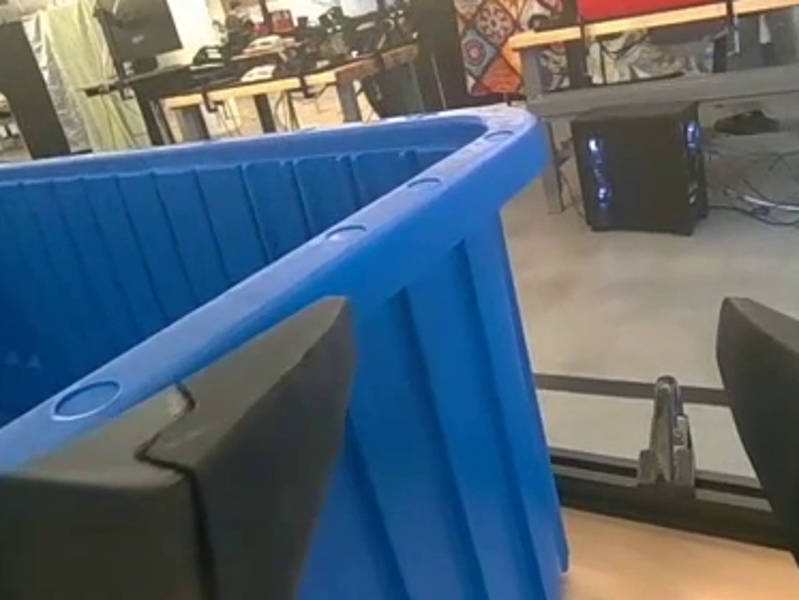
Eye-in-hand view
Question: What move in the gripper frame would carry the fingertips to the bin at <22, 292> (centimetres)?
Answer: left: 28.9, down: 13.4, forward: 28.0

